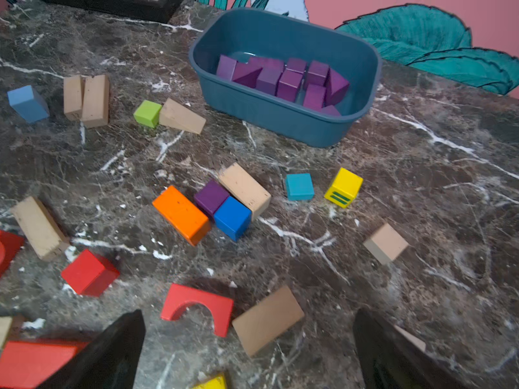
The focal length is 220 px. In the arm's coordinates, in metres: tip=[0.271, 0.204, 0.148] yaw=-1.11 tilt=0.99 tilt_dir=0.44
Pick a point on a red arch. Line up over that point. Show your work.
Red arch: at (203, 298)
Where the gripper would land: (242, 330)
Error right in the image ≈ -0.036 m
Error up in the image ≈ 0.024 m
Image right, in the arm's axes = (cos(yaw), sin(yaw)) = (cos(-1.11), sin(-1.11)) = (0.445, -0.896)
Image up, in the arm's axes = (-sin(yaw), cos(yaw)) = (0.896, 0.445)
Move = error right × image right + error up × image up = -0.036 × (0.445, -0.896) + 0.024 × (0.896, 0.445) = (0.005, 0.043) m
Target = tip + move = (0.271, 0.204) + (0.005, 0.043) = (0.276, 0.247) m
Length of the move = √(0.005² + 0.043²) = 0.043 m
Lined up to begin with (within 0.02 m)? 0.043 ≥ 0.02, so no
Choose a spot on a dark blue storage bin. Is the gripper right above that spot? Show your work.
Dark blue storage bin: at (273, 114)
Where the gripper would land: (242, 330)
Error right in the image ≈ 0.037 m
Error up in the image ≈ 0.228 m
Image right, in the arm's axes = (cos(yaw), sin(yaw)) = (cos(-1.11), sin(-1.11)) = (0.445, -0.896)
Image up, in the arm's axes = (-sin(yaw), cos(yaw)) = (0.896, 0.445)
Move = error right × image right + error up × image up = 0.037 × (0.445, -0.896) + 0.228 × (0.896, 0.445) = (0.221, 0.068) m
Target = tip + move = (0.271, 0.204) + (0.221, 0.068) = (0.492, 0.272) m
Length of the move = √(0.221² + 0.068²) = 0.231 m
Lined up (within 0.02 m)? 0.231 ≥ 0.02, so no
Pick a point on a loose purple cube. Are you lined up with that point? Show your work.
Loose purple cube: at (211, 198)
Where the gripper would land: (242, 330)
Error right in the image ≈ -0.036 m
Error up in the image ≈ 0.119 m
Image right, in the arm's axes = (cos(yaw), sin(yaw)) = (cos(-1.11), sin(-1.11)) = (0.445, -0.896)
Image up, in the arm's axes = (-sin(yaw), cos(yaw)) = (0.896, 0.445)
Move = error right × image right + error up × image up = -0.036 × (0.445, -0.896) + 0.119 × (0.896, 0.445) = (0.091, 0.085) m
Target = tip + move = (0.271, 0.204) + (0.091, 0.085) = (0.362, 0.289) m
Length of the move = √(0.091² + 0.085²) = 0.125 m
Lined up (within 0.02 m)? 0.125 ≥ 0.02, so no
